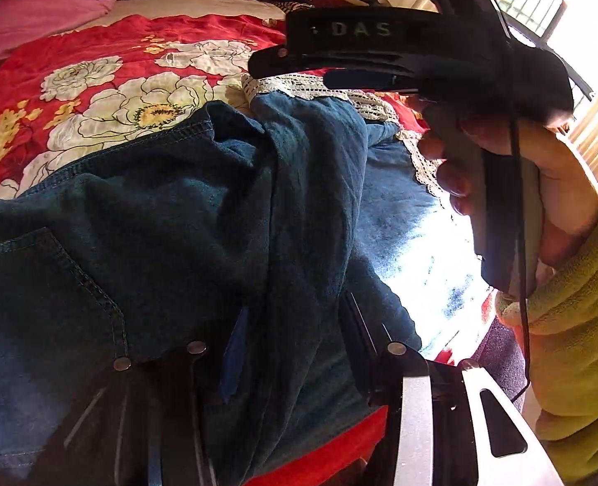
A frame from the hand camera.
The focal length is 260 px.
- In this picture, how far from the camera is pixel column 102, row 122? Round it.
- about 6 inches
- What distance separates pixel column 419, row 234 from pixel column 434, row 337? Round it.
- about 3 inches
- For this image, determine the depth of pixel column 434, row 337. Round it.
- about 6 inches
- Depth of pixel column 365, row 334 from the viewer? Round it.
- about 4 inches
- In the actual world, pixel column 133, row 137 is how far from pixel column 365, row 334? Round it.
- about 8 inches
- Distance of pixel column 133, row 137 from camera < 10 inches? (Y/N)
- Y
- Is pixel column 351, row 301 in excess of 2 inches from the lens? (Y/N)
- Y
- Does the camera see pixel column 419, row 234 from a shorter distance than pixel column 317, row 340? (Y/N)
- N
